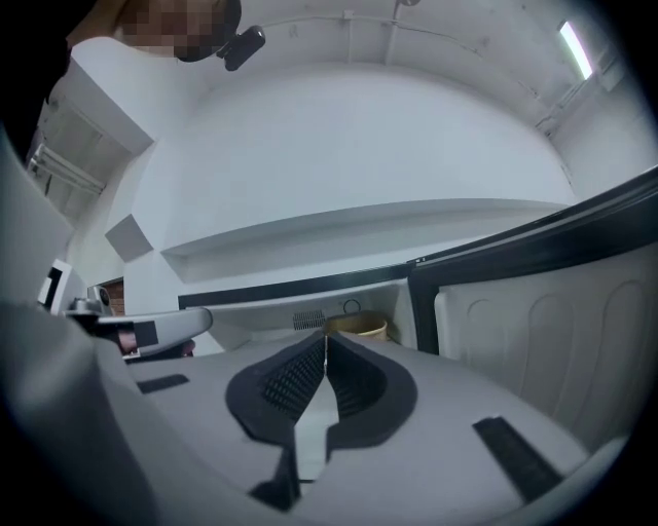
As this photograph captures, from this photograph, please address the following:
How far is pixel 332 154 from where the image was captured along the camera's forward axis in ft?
1.91

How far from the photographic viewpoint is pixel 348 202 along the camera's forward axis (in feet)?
1.79

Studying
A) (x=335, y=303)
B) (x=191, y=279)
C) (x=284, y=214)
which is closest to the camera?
(x=335, y=303)

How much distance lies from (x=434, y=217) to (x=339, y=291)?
2.586 ft

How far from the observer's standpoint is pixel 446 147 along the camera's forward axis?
59.8 centimetres

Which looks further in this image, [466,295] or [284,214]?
[284,214]

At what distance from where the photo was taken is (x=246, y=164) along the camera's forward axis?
1.912ft

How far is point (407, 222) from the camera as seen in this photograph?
71.9 cm

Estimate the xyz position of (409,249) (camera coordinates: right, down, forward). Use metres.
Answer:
(0.387, -0.059, 0.703)

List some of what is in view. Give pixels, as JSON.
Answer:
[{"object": "container", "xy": [360, 328]}]

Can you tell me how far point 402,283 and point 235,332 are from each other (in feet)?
1.26

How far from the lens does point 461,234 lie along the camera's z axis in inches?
28.15

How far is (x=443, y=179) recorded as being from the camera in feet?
1.85

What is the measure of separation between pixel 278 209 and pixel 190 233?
1.374 ft

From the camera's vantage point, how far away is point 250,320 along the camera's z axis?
389mm

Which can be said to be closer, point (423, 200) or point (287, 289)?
point (287, 289)

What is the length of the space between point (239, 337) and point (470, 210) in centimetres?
121.7

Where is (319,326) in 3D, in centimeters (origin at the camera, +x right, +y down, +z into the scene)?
(-2.8, 17.5, 39.9)
